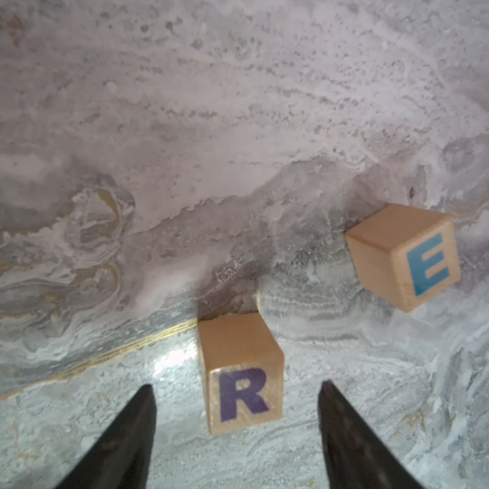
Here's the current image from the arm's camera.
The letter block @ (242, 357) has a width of 3.1 cm.
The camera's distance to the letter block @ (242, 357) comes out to 10.1 cm.
